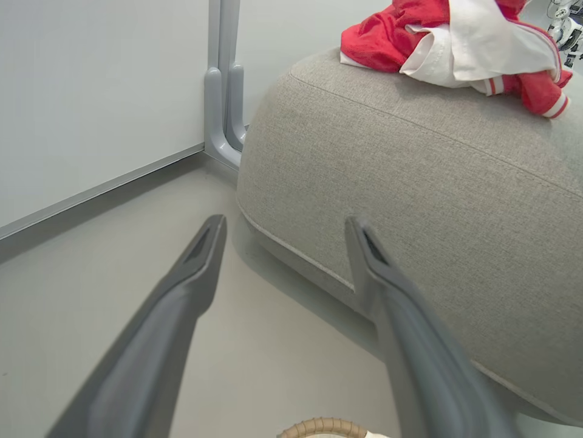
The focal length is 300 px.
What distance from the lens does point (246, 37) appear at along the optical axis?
0.605m

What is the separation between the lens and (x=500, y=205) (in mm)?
276

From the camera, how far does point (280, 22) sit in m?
0.665

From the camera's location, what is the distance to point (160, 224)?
0.558 meters

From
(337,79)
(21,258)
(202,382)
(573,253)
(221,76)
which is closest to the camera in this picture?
(573,253)

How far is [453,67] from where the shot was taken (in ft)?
0.954

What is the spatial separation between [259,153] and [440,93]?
21.9 cm

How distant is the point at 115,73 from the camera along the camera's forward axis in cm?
41.6

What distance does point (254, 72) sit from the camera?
0.682 metres

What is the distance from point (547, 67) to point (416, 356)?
346 millimetres

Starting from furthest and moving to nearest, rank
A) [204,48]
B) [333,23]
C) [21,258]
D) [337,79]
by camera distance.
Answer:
[333,23] → [204,48] → [21,258] → [337,79]

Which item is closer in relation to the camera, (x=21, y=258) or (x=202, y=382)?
(x=202, y=382)

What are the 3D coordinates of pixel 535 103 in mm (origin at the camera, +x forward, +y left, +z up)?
(292, -243, 114)

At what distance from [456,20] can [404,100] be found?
0.084 metres

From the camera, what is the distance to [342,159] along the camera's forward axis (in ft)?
1.067

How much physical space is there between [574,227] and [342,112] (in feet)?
0.777

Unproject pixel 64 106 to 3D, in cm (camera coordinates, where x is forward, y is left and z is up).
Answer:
(38.1, 31.5, 15.6)

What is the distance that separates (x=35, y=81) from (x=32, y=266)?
28.3 cm

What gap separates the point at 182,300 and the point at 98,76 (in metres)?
0.469

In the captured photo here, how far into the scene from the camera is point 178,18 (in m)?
0.456

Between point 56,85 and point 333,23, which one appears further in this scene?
point 333,23

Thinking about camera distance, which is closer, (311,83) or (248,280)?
(311,83)

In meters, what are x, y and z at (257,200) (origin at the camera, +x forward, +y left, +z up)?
(0.421, 0.049, 0.027)
